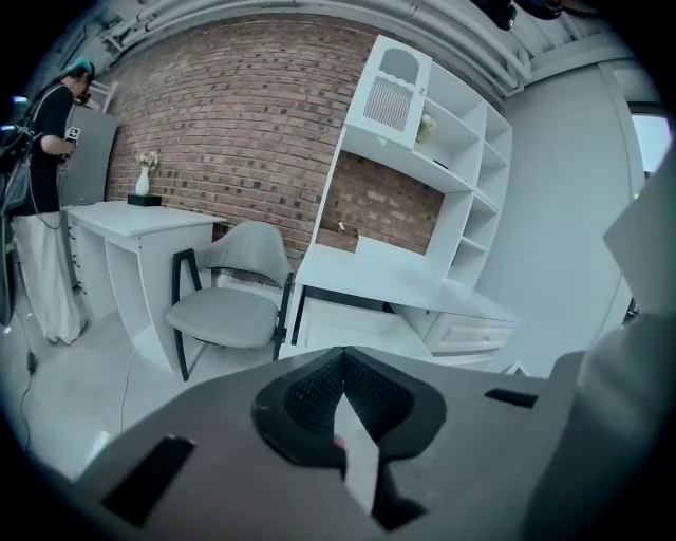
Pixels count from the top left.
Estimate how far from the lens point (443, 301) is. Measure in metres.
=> 0.435
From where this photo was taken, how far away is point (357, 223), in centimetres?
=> 94.0
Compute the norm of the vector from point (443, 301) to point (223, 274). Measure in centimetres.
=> 123.5
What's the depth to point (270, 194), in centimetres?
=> 83.1
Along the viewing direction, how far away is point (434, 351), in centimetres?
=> 43.8
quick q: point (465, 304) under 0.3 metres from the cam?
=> Nope.
